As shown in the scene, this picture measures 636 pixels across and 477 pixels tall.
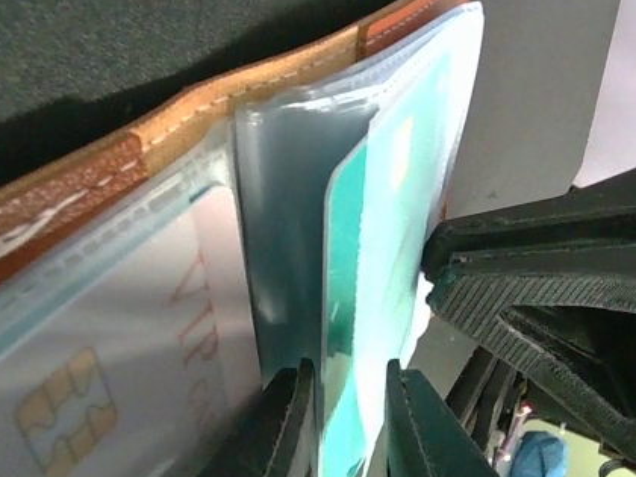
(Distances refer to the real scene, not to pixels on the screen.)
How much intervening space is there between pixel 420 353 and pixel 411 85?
5.16 inches

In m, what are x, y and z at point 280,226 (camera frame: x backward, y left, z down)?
(-0.085, 0.005, -0.002)

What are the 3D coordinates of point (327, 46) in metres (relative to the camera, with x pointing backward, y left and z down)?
(-0.085, -0.001, -0.028)

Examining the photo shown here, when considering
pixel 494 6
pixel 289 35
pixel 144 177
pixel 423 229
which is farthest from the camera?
pixel 494 6

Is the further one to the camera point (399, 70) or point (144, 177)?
point (399, 70)

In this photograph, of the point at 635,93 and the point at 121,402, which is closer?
the point at 121,402

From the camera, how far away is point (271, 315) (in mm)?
93

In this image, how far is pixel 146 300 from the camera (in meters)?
0.064

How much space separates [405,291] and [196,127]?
0.250ft

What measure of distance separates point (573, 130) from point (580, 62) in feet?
0.236

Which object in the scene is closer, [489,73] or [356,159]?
[356,159]

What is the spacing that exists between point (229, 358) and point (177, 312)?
0.015 meters

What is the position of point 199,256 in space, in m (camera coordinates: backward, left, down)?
(-0.069, 0.014, 0.002)

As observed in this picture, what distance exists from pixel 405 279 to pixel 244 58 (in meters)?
0.066

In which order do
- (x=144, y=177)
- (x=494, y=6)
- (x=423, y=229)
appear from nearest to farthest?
(x=144, y=177) < (x=423, y=229) < (x=494, y=6)

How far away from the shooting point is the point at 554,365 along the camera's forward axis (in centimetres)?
14.3

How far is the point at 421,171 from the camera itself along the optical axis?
11.5cm

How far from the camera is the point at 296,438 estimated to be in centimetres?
7.8

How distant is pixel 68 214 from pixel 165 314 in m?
0.017

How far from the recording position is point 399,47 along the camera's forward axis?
0.309ft

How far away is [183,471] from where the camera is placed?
0.266 feet

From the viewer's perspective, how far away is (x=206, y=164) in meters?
0.070

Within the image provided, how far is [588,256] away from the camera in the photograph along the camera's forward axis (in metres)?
0.127
